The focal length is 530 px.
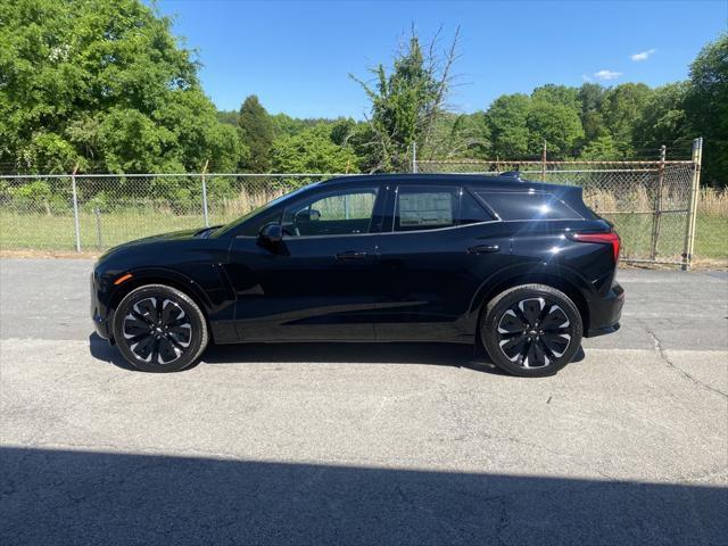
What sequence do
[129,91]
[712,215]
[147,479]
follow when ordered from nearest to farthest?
[147,479] < [712,215] < [129,91]

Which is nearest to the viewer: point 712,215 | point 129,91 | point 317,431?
point 317,431

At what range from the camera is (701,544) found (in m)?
2.41

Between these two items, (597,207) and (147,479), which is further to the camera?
(597,207)

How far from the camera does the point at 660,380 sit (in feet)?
14.6

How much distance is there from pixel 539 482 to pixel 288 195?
10.5ft

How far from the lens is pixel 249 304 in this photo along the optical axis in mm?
4594

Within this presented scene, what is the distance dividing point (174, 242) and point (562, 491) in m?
3.62

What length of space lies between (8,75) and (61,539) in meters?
27.7

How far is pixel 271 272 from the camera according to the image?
14.9 ft

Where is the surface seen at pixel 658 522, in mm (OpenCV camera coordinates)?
(1419, 1205, 2576)

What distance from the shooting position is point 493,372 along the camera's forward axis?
4.64m

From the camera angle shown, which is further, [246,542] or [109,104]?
[109,104]

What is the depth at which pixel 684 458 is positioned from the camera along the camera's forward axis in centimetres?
317

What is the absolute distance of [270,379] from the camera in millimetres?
4500

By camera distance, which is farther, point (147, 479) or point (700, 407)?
point (700, 407)

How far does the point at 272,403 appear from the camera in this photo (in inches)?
158

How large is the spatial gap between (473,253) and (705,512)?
2.38m

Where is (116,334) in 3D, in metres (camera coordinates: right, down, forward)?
(-2.17, 0.54, 4.69)

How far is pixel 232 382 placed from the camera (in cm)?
443

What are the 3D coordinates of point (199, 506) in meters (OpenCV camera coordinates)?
(-0.84, 1.20, 2.73)

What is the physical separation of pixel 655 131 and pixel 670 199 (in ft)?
124

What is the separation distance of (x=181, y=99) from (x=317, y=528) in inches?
1243
